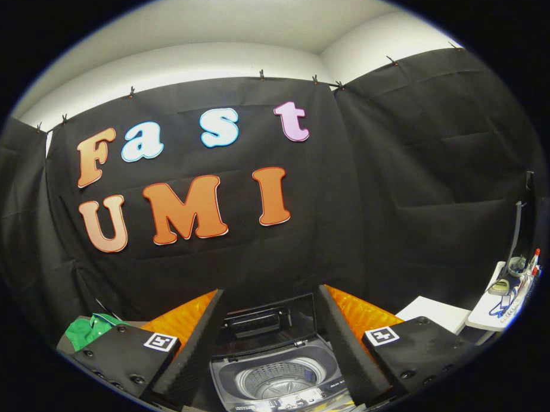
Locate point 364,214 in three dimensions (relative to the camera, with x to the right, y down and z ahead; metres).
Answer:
(0.545, 0.051, 1.095)

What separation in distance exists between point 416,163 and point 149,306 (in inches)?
70.43

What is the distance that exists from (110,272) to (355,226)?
1.52 m

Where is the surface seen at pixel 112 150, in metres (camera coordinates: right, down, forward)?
(-0.897, -0.369, 0.759)

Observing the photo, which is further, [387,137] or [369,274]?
[369,274]

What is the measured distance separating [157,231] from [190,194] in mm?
276

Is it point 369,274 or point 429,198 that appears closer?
point 429,198

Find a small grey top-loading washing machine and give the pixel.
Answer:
(273, 381)

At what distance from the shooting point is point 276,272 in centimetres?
101.1

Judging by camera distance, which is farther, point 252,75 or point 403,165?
point 252,75

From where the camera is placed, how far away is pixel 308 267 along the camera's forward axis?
106.4cm

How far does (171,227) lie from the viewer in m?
0.88

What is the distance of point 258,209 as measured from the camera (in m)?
0.99

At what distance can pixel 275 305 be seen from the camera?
0.47m

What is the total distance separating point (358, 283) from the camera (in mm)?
1110

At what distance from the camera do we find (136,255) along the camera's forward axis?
81.1 centimetres

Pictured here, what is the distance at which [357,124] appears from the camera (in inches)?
42.09

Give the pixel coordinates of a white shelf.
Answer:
(503,304)

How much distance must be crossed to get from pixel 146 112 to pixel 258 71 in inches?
32.30
